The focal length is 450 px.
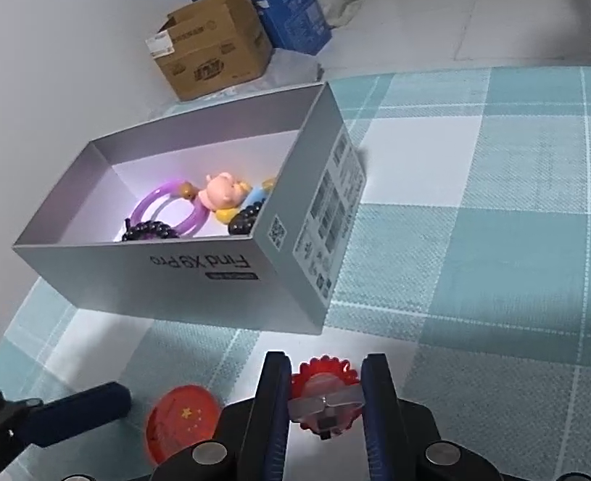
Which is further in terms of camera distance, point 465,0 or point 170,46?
point 465,0

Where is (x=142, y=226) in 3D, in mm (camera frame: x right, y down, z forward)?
(-88, -8, 248)

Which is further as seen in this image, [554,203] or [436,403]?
[554,203]

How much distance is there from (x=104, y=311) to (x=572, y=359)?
0.796 ft

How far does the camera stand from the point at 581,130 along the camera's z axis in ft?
0.637

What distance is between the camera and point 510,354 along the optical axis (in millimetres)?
143

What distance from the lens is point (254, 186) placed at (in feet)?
0.838

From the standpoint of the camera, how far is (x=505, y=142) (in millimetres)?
212

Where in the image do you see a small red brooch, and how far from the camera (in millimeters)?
(325, 393), 112 millimeters

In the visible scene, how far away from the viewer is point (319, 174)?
186mm

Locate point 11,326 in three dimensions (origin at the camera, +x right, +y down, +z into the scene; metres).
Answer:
(-0.218, 0.063, 0.289)

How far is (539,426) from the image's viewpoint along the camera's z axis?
0.397 ft

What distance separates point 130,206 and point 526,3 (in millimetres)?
1385

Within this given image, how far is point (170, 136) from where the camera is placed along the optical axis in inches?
10.09

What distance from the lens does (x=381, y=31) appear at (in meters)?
1.312

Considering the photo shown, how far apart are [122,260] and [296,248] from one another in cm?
7.7

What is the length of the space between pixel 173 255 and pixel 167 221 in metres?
0.129

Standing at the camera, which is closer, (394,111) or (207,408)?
(207,408)
